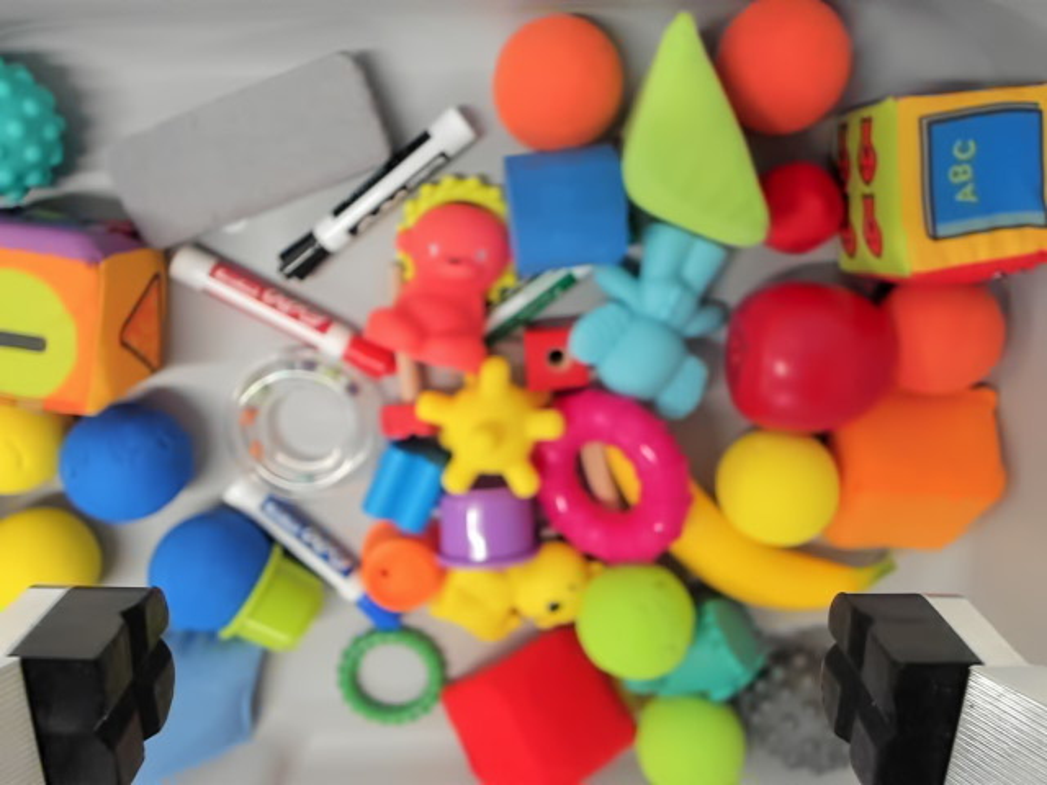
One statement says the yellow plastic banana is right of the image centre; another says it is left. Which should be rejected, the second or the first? the second
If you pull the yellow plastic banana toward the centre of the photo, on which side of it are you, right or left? left
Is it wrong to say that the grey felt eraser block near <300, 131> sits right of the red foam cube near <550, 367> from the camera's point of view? yes
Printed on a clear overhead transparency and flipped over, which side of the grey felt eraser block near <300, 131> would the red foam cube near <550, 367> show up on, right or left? left
